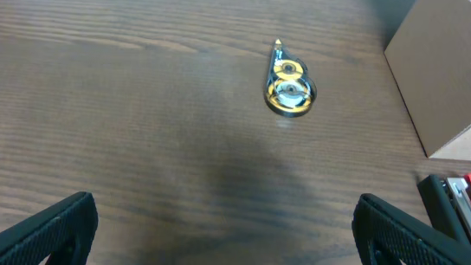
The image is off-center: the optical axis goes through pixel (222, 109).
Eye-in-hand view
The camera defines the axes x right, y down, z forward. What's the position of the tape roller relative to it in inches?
(2.5, -0.7, 10.2)
